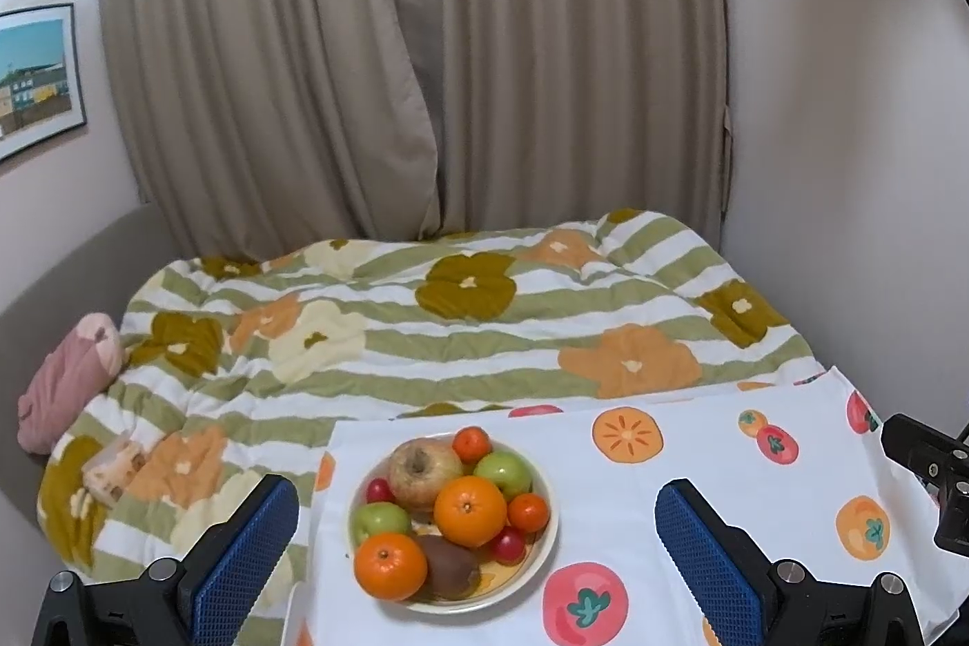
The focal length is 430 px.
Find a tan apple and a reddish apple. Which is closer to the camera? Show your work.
Tan apple: pixel (425, 464), depth ≈ 37.5 cm
Reddish apple: pixel (509, 547), depth ≈ 33.4 cm
Compare the depths: 33.4 < 37.5
Answer: reddish apple
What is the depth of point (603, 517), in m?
0.375
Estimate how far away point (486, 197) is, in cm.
132.6
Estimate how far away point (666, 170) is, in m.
1.280
